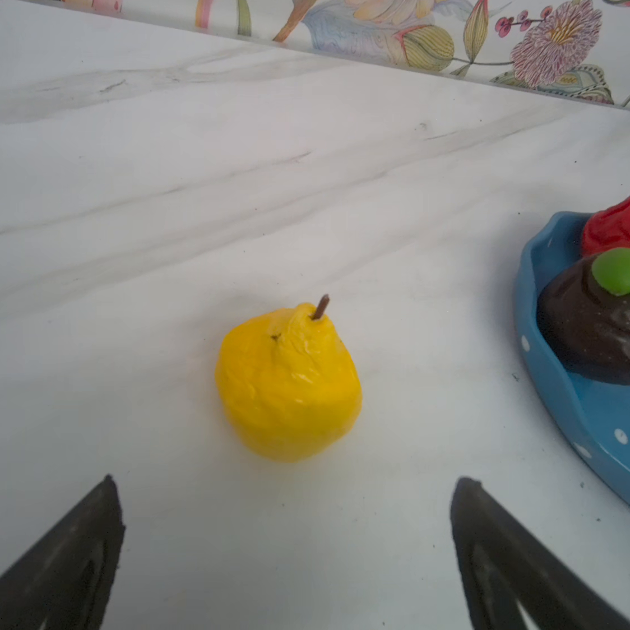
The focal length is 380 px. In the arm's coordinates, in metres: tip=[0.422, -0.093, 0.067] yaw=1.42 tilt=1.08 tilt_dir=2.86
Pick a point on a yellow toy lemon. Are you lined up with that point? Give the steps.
Yellow toy lemon: pixel (288, 384)
Where the gripper would land if it went straight down: (254, 521)
Gap right in the picture ~ 0.003 m
Gap up in the picture ~ 0.033 m
Picture right, in the arm's axes = (cos(yaw), sin(yaw)) = (cos(1.42), sin(1.42)) = (0.150, 0.989)
Picture up, in the arm's axes = (-sin(yaw), cos(yaw)) = (-0.989, 0.150)
Move = gap right * picture right + gap up * picture up = 0.003 * (0.150, 0.989) + 0.033 * (-0.989, 0.150) = (-0.032, 0.008) m
Goal = tip + move = (0.422, -0.093) + (-0.032, 0.008) = (0.390, -0.085) m
Distance to move = sqrt((-0.032)**2 + 0.008**2) = 0.033 m
Lined up (within 0.02 m)? 0.033 >= 0.02, so no
